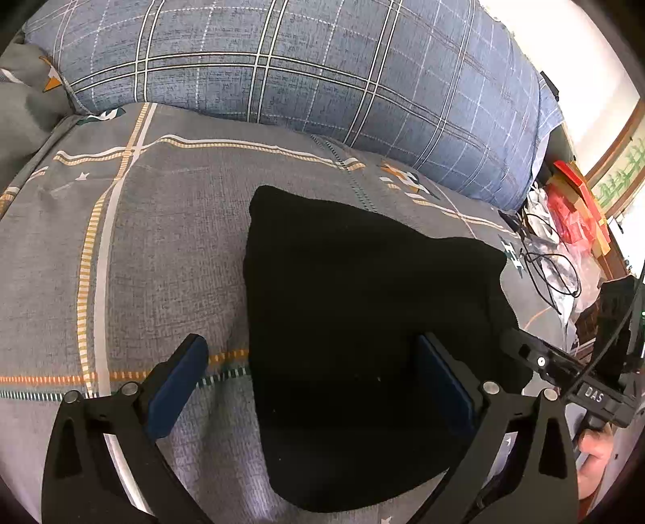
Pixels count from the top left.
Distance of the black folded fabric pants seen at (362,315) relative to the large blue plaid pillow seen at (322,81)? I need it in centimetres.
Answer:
approx. 30.6 centimetres
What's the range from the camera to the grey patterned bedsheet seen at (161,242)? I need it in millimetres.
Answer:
approx. 133 millimetres
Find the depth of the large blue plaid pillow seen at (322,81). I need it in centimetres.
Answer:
approx. 26.5 centimetres
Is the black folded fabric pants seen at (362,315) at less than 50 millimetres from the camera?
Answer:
no
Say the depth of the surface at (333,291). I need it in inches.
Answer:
approx. 4.5 inches
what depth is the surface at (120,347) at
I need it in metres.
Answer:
approx. 0.091 metres
